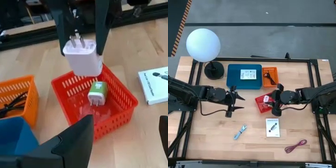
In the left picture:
Q: Could you tell me whether the green-and-white plug at (97, 92) would fit into a gap 80 mm wide? Write 1 for yes and 0 for no.
A: 1
Q: At what distance from the camera does the small red basket at (96, 105) appear?
A: The small red basket at (96, 105) is at a depth of 346 mm.
Q: For my depth test, please say which of the pale pink cube-shaped charger plug at (81, 53) and the green-and-white plug at (97, 92) is the farther object.
A: Between the green-and-white plug at (97, 92) and the pale pink cube-shaped charger plug at (81, 53), the one that lies farther from the camera is the green-and-white plug.
